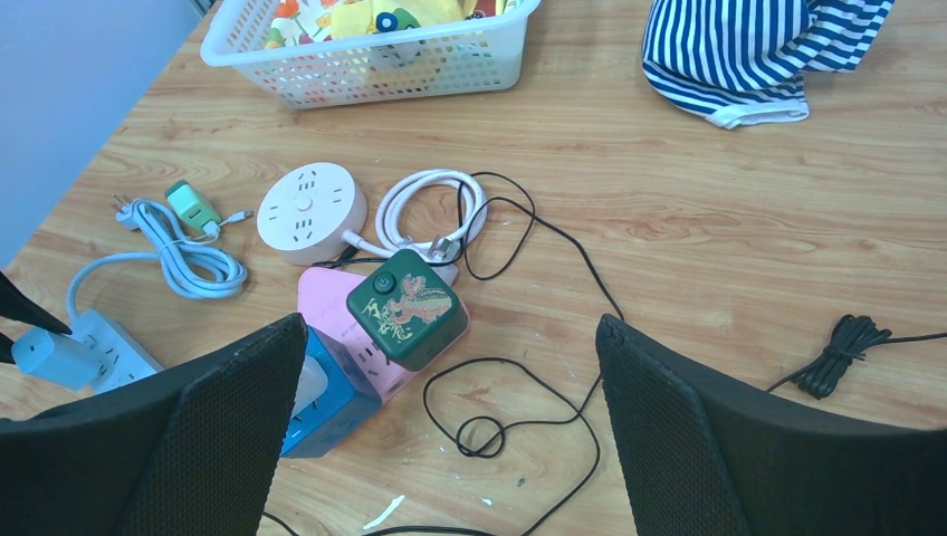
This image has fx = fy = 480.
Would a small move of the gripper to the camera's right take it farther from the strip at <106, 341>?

yes

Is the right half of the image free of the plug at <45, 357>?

yes

